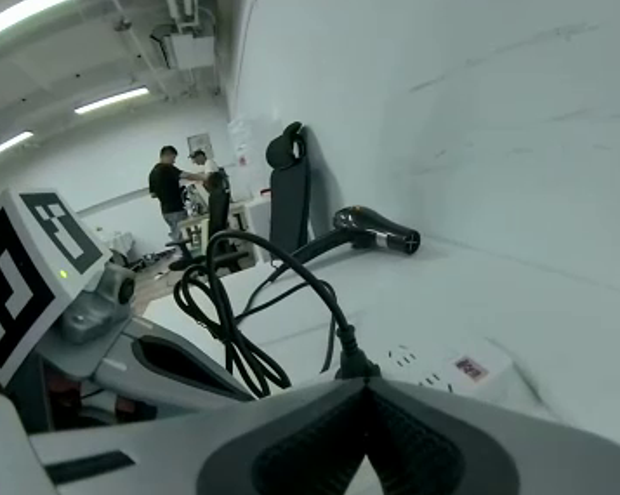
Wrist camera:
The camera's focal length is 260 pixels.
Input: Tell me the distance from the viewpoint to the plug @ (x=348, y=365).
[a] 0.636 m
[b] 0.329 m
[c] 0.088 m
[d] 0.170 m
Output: [d]
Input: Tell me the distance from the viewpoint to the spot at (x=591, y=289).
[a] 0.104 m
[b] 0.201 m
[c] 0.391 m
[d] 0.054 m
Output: [b]
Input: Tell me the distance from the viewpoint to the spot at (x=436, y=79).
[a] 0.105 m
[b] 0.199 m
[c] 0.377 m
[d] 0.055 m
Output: [c]
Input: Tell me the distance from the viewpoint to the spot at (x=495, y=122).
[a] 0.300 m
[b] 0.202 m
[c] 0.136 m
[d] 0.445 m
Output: [a]
